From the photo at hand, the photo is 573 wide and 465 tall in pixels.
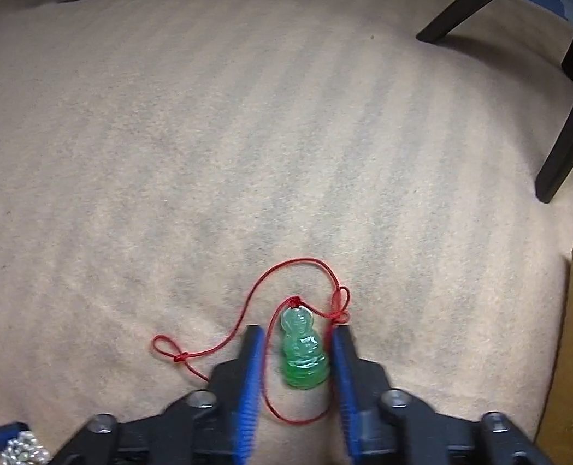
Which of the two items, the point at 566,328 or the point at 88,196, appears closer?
the point at 566,328

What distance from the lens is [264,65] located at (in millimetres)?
165

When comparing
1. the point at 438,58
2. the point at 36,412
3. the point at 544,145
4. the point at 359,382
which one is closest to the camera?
the point at 359,382

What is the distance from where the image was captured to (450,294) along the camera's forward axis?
12.1cm

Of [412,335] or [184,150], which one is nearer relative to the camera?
[412,335]

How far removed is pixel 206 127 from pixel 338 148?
63 millimetres

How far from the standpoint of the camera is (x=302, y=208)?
135 mm

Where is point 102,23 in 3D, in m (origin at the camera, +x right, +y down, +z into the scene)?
(-0.145, -0.166, 0.197)

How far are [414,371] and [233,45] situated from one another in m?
0.19

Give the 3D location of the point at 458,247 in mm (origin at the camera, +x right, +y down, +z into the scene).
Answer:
(71, 6, 127)

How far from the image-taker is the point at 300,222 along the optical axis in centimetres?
13.3

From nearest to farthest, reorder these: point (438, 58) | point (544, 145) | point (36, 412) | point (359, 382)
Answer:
point (359, 382) < point (36, 412) < point (544, 145) < point (438, 58)

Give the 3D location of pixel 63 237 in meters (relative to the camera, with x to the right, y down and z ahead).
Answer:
(-0.109, 0.001, 0.137)

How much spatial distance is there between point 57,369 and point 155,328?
5.8 centimetres

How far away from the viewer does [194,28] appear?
181 millimetres

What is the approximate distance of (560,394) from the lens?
8.9cm

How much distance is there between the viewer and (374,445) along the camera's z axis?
64mm

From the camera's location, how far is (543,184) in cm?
13.3

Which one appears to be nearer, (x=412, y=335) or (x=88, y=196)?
(x=412, y=335)

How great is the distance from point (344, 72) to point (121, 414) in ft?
0.63

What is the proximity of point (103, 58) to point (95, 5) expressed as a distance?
0.330 ft

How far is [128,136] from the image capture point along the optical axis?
0.504 ft
